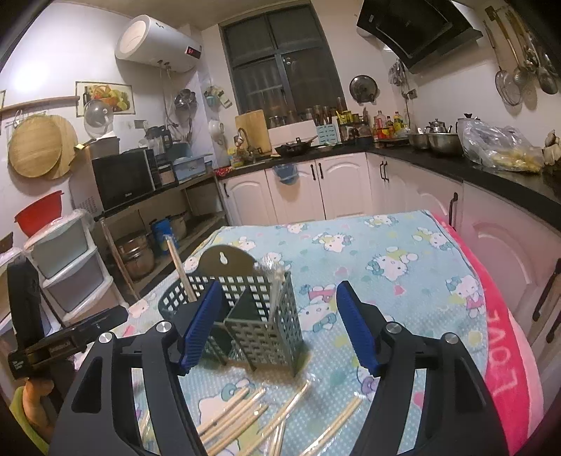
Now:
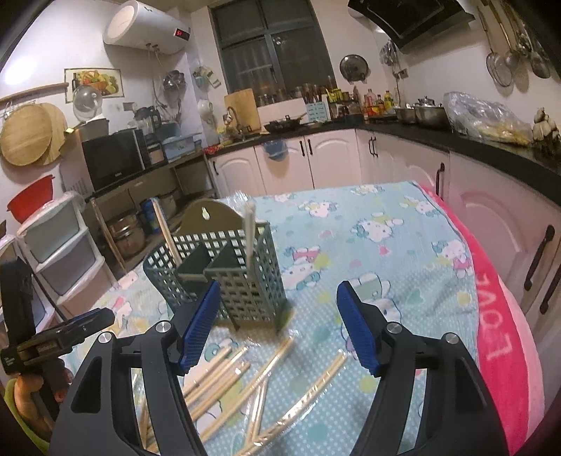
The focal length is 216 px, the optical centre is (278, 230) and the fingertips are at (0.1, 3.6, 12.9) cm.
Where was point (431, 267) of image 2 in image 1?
[445, 308]
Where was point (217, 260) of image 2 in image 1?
[236, 307]
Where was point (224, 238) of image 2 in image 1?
[243, 283]
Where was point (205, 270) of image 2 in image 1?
[226, 320]
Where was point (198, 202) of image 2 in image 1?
[215, 245]
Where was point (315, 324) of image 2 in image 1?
[331, 367]
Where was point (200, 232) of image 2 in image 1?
[217, 275]
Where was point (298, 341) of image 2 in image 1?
[315, 384]
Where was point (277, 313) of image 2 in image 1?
[294, 356]
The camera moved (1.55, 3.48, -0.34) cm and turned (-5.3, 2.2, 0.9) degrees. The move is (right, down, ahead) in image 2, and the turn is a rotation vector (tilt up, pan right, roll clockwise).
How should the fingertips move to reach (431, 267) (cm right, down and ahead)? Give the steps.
In image 1: (445, 308)
Lens distortion: too large to triangulate
Depth by eye ≈ 26.6 cm
Right of the camera ≈ 23.3 cm
Down from the camera ≈ 5.6 cm
From the fingertips = (right, down, depth) − fingertips = (23.3, 5.6, 26.6) − (0.1, 3.6, 12.9) = (23.2, 2.0, 13.7) cm
Would closing now pinch that exact spot? no
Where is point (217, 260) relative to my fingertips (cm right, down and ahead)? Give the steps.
In image 1: (236, 307)
Lens distortion: too large to triangulate
Depth by eye ≈ 25.0 cm
Right of the camera ≈ -7.4 cm
Down from the camera ≈ 3.5 cm
From the fingertips = (right, down, depth) − fingertips = (-7.4, 3.5, 25.0) − (0.1, 3.6, 12.9) = (-7.5, -0.1, 12.1) cm
Would closing now pinch that exact spot? no
